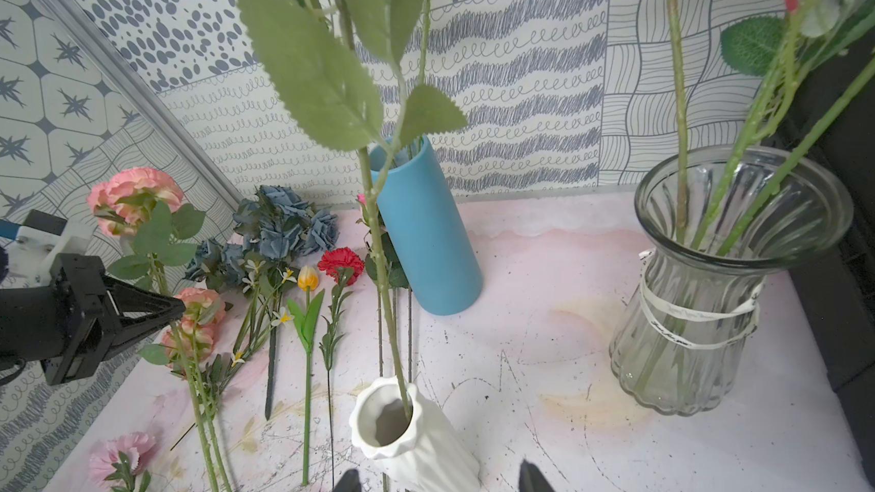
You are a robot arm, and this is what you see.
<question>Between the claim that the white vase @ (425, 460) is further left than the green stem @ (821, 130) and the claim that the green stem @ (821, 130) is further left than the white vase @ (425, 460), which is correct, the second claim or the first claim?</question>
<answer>the first claim</answer>
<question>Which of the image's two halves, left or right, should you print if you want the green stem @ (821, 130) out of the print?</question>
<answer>left</answer>
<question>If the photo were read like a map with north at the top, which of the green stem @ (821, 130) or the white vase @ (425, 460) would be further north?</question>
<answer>the green stem</answer>
